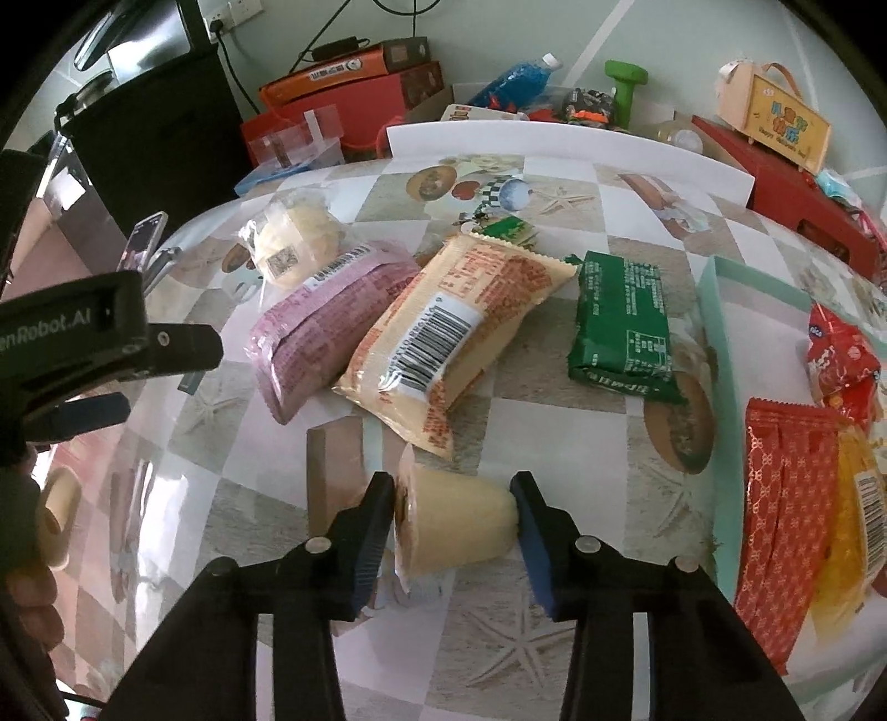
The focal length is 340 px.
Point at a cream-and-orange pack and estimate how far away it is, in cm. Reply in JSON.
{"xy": [460, 311], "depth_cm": 11.9}
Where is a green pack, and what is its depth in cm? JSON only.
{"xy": [620, 351], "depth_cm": 12.5}
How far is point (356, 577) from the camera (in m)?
0.068
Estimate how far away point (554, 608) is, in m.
0.062
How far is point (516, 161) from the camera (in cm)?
24.2
